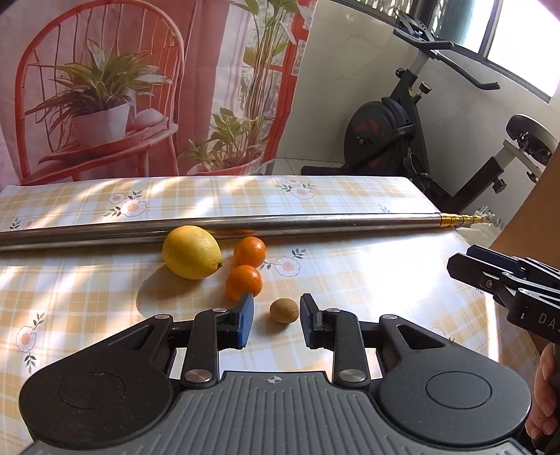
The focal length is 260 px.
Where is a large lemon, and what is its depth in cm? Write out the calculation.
Position in the image: (191, 253)
Endpoints: (178, 227), (203, 277)
Span in pixels = sqrt((203 - 178)^2 + (277 - 227)^2) = 56 px
Real span ≈ 5.6 cm
Distance from the camera = focal length * real span / span in pixels = 260 * 5.6 / 56 = 26.0 cm
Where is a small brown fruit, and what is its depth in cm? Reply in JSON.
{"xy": [284, 310], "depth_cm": 24.9}
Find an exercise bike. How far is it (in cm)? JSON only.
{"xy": [384, 138], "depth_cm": 109.9}
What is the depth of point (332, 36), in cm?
103.7
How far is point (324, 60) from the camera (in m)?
1.13
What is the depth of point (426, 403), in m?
0.04
